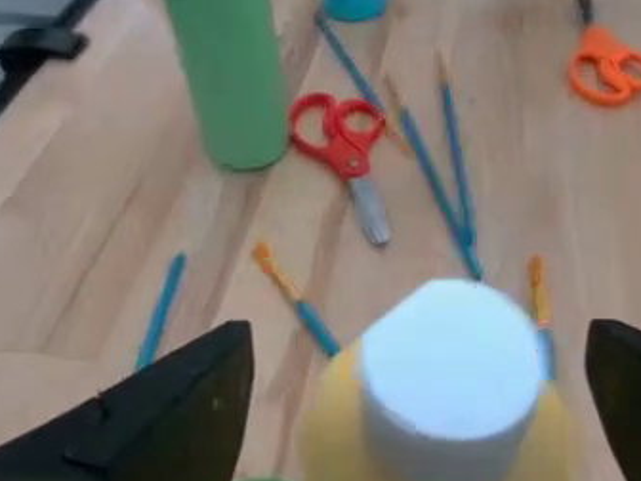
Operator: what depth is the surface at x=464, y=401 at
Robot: Maybe 8.3 cm.
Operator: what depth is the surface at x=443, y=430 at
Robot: Maybe 8.1 cm.
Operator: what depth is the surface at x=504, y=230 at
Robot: Maybe 31.3 cm.
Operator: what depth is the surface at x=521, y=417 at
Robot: Maybe 8.3 cm.
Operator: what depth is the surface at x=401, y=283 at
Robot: Maybe 29.5 cm.
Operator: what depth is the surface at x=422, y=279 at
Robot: Maybe 29.6 cm.
